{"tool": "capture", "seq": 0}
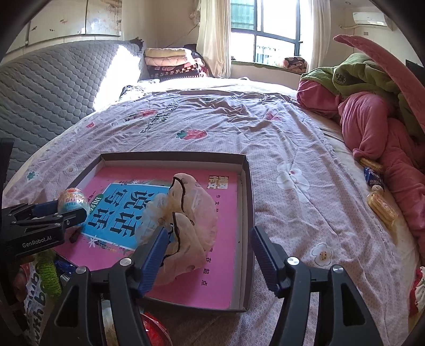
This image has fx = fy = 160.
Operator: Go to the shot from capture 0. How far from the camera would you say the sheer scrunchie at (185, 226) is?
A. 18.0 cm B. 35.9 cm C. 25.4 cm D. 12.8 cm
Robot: D
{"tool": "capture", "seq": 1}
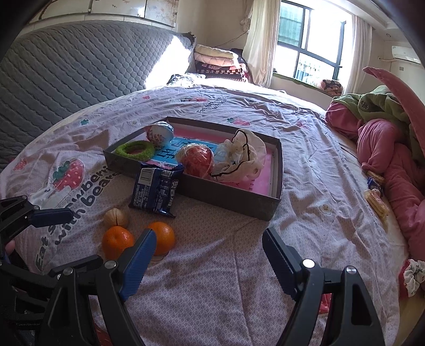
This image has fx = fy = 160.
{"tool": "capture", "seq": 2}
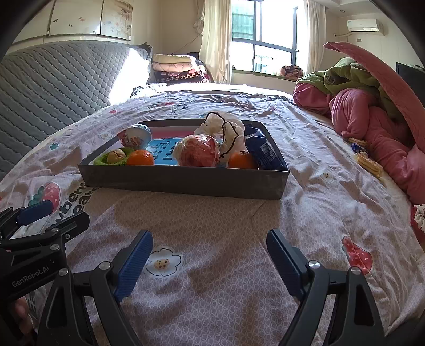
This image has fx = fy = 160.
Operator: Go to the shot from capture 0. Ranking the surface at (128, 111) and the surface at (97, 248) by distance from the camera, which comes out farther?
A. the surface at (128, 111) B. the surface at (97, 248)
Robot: A
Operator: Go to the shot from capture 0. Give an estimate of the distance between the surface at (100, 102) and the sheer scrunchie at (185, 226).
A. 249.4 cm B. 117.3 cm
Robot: B
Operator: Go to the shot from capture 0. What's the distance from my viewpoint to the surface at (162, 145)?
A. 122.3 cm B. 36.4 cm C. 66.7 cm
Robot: B
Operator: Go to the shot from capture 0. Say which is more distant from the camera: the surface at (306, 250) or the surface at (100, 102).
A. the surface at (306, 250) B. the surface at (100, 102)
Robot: B
